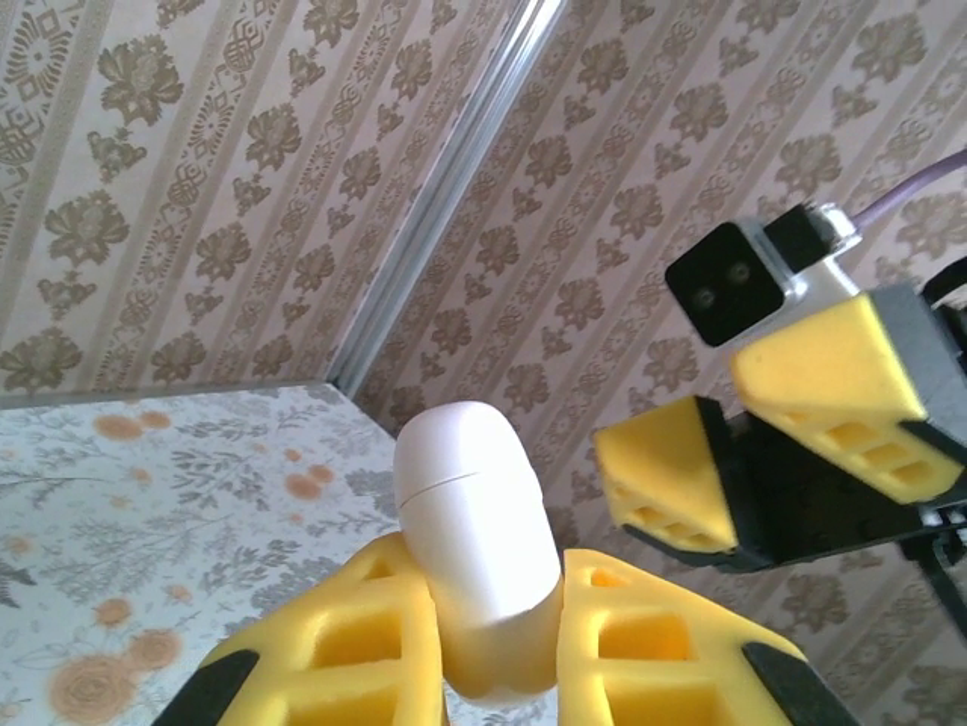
[request] Could you tell me how long the closed case is in the real world in centimeters?
[reply] 4.0
[request] I want to know how far the closed case is from the camera. (in centimeters)
[reply] 7.5
[request] Not the length, the width: how wide is the closed case in centimeters?
[reply] 1.8
